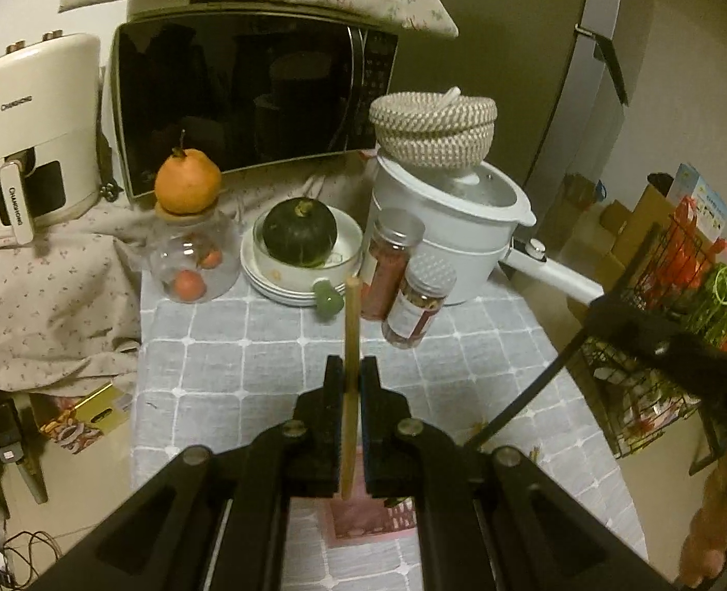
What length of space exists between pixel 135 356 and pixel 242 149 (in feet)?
1.32

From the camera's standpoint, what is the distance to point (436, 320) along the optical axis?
45.2 centimetres

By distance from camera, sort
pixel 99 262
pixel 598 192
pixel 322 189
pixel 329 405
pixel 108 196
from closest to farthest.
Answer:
pixel 329 405
pixel 99 262
pixel 108 196
pixel 322 189
pixel 598 192

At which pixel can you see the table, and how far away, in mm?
(262, 366), 345 mm

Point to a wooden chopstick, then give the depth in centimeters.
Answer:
(350, 376), 11.8 centimeters

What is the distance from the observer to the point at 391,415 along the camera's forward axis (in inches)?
3.44

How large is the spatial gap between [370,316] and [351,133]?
323 millimetres

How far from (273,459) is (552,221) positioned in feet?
2.50

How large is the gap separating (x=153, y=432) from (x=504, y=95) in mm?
767

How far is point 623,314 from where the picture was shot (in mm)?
96

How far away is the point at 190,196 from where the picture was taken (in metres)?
0.29

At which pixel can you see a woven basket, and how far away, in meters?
(435, 123), 0.315 meters

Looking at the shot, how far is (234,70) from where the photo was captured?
306 millimetres

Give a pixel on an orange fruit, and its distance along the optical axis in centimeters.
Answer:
[188,183], 28.3 centimeters

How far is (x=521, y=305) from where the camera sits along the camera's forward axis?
514mm

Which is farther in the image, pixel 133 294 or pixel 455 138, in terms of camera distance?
pixel 133 294

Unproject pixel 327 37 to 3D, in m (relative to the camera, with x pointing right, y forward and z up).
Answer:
(-0.049, 0.346, 0.372)

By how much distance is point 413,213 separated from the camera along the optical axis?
1.216ft

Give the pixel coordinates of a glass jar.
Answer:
(194, 268)

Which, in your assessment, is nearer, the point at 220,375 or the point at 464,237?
the point at 220,375

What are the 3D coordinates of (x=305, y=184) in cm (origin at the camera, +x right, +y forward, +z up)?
(-10.8, 57.0, 21.1)

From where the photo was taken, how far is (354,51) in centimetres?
38.5

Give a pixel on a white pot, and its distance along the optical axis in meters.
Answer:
(458, 221), 0.354 meters
